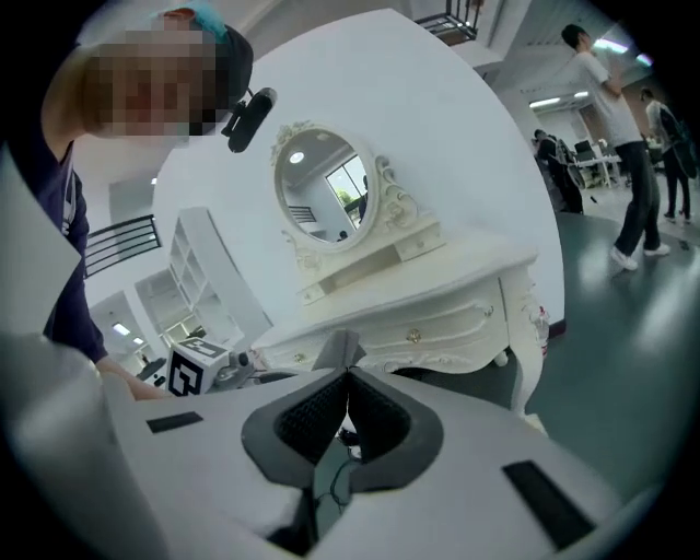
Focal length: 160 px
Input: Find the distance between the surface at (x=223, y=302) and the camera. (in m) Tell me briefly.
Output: It's about 0.982 m away.
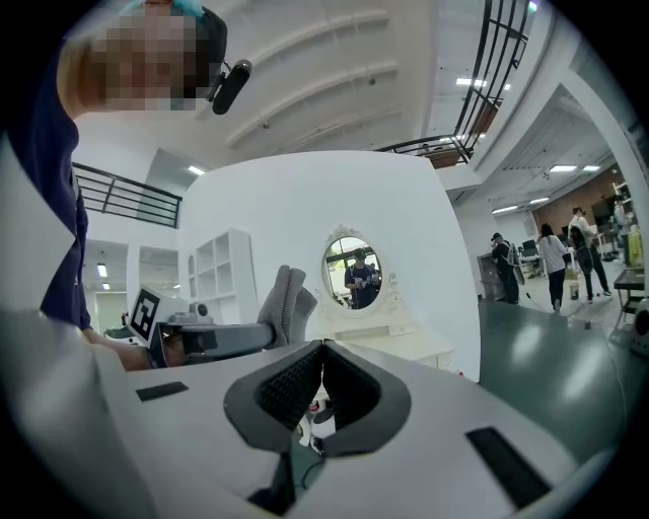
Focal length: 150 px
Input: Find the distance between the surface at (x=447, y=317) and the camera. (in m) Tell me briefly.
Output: It's about 0.851 m away.
